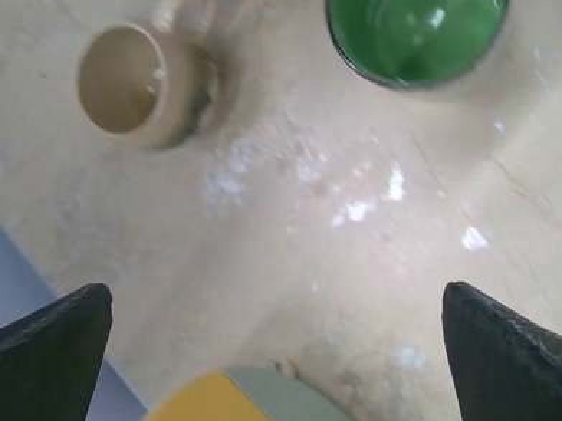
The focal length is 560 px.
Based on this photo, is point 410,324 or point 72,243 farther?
point 72,243

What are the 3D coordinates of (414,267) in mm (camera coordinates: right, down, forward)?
(104, 45, 431)

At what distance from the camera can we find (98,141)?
537 millimetres

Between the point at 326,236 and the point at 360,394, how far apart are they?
0.134m

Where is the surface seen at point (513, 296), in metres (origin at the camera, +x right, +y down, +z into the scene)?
(0.172, 0.064, 0.404)

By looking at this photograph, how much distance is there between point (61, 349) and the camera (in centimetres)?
11.9

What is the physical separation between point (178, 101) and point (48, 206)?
9.45 inches

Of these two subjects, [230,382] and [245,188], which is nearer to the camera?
[230,382]

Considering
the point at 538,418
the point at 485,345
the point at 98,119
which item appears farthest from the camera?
the point at 98,119

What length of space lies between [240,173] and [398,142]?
0.138 metres

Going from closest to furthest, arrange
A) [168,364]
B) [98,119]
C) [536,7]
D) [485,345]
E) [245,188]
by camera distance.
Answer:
[485,345], [536,7], [98,119], [245,188], [168,364]

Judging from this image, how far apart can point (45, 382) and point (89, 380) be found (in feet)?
0.079

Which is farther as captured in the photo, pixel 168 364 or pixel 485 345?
pixel 168 364

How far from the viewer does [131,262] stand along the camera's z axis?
1.764 feet

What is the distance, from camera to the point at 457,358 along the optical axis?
132 millimetres

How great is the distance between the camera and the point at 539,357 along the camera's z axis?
0.294ft

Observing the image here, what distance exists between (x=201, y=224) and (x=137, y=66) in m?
0.145

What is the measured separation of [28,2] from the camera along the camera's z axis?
552mm

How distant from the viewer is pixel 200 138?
49.2 centimetres

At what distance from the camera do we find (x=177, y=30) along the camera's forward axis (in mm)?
418

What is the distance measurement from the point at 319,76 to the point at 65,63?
0.260 meters

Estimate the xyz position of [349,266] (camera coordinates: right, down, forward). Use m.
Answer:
(0.056, 0.045, 0.452)

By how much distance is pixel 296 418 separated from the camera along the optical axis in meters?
0.404
